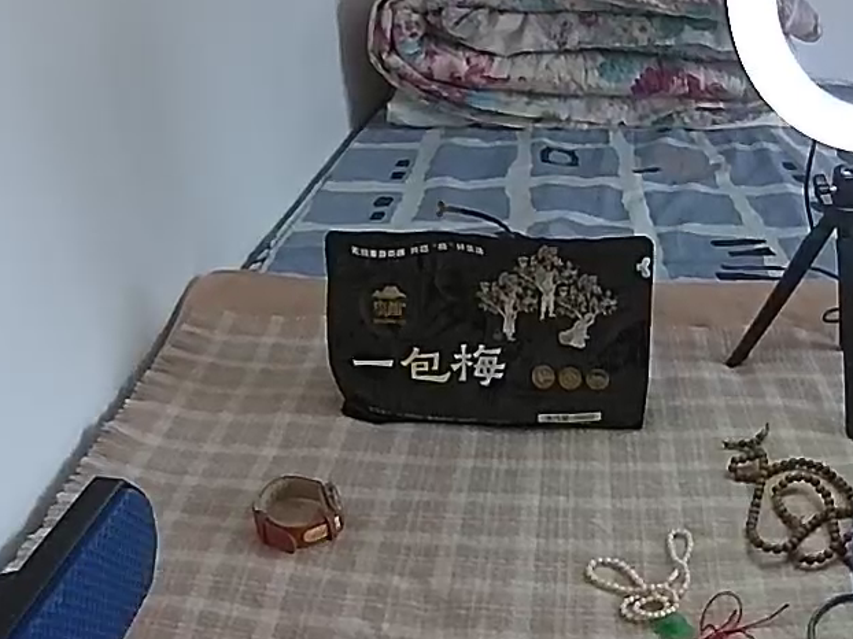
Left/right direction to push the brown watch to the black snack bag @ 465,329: right.
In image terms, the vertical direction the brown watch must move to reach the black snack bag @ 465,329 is up.
